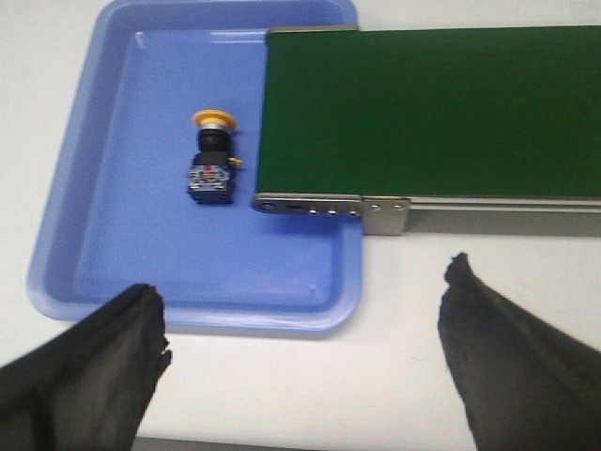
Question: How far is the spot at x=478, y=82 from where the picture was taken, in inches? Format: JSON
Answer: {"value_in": 13.8}

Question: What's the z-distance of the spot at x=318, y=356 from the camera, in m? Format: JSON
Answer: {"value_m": 0.345}

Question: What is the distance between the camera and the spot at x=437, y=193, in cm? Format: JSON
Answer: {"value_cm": 31.9}

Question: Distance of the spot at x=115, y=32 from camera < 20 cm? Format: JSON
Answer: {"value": false}

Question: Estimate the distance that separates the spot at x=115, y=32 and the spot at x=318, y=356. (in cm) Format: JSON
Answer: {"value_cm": 37.4}

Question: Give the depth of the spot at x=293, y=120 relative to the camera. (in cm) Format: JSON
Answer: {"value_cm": 35.5}

